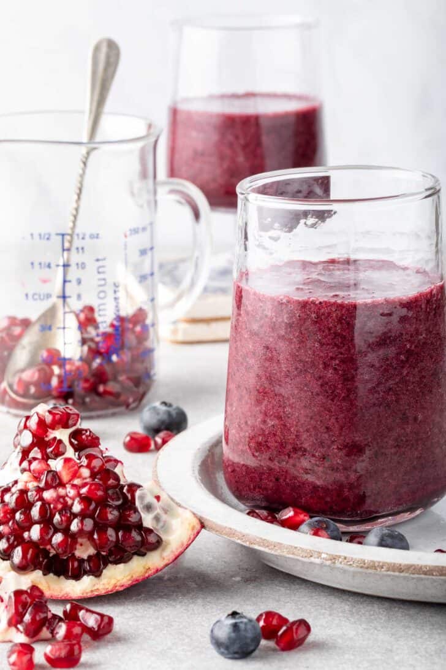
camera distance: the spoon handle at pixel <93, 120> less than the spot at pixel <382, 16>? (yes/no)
yes
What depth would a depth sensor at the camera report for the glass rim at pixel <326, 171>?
0.562 m
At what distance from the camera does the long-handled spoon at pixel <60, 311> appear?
0.675 m
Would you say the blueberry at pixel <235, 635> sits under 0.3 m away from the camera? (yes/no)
no
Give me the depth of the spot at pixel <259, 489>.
0.553 m
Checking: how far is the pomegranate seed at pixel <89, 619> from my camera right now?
0.504 m
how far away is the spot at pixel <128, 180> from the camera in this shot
0.676 m
